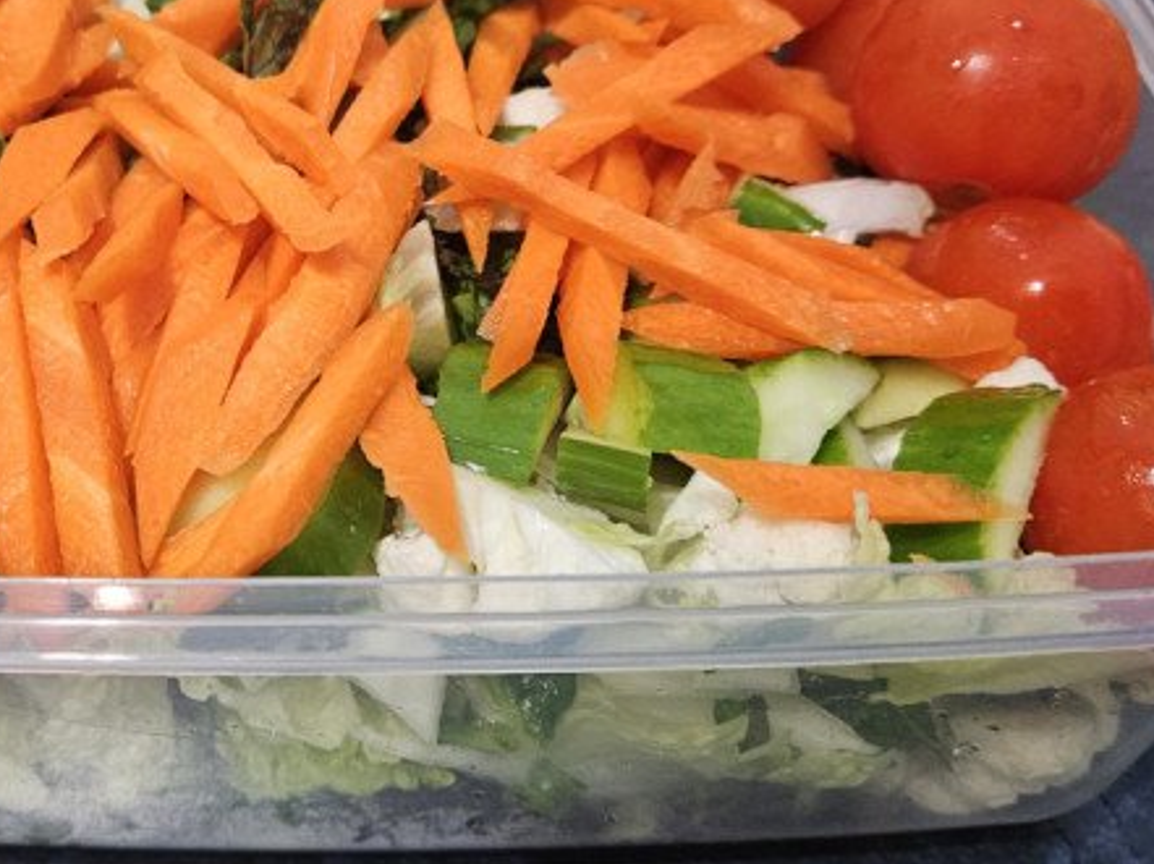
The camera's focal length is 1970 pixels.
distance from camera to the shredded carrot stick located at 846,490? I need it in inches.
Looks like 7.8 inches.
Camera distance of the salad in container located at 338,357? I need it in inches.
7.9 inches or so.
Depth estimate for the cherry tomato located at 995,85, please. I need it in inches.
Close to 8.7 inches.
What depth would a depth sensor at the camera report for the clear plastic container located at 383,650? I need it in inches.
The clear plastic container located at 383,650 sits about 7.3 inches away.
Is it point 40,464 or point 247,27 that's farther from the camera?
point 247,27
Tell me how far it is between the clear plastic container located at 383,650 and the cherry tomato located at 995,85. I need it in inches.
It's about 3.8 inches.
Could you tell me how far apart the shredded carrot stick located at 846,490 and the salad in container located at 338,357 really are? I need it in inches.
Roughly 2.1 inches in a straight line.
